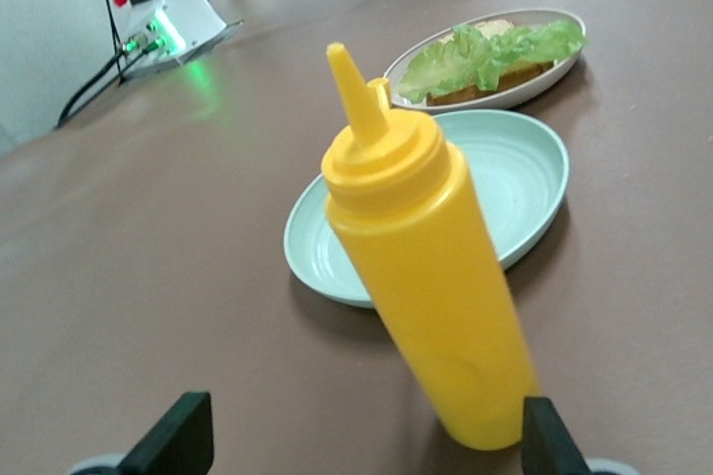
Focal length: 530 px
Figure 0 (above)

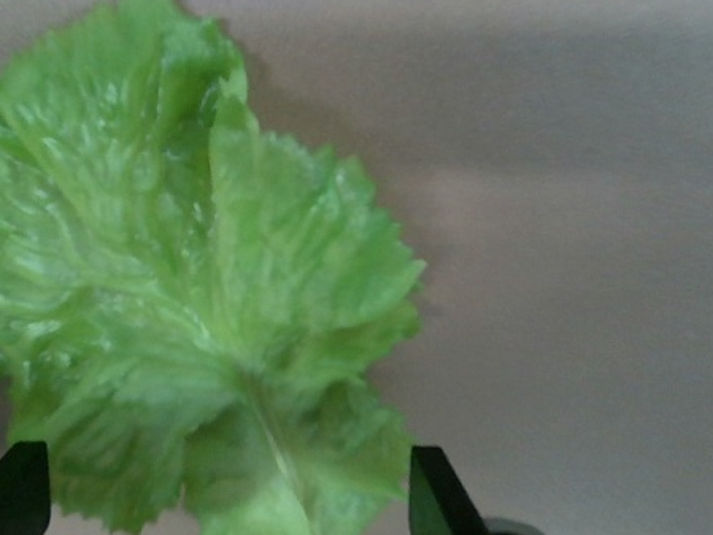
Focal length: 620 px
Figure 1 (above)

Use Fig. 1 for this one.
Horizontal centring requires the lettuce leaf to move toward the right.
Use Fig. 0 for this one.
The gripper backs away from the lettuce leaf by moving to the left.
